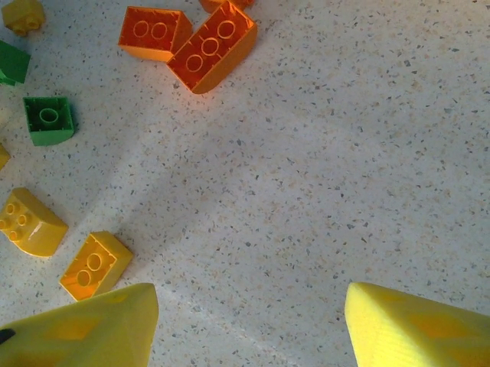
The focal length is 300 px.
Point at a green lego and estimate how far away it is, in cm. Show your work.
Position in the image: (50, 121)
Edges: (46, 97), (54, 144)
Size in pixels = √((54 - 46)² + (144 - 97)²) = 48 px
True size ≈ 3.9 cm
Distance from the camera = focal length × true size / size in pixels = 300 × 3.9 / 48 = 24.4 cm
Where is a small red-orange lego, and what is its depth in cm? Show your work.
Position in the image: (225, 40)
Edges: (184, 83), (247, 16)
Size in pixels = √((247 - 184)² + (83 - 16)²) = 92 px
True size ≈ 6.4 cm
Distance from the camera = focal length × true size / size in pixels = 300 × 6.4 / 92 = 20.9 cm
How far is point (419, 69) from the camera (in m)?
0.192
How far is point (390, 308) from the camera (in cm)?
7.1
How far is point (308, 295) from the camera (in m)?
0.201
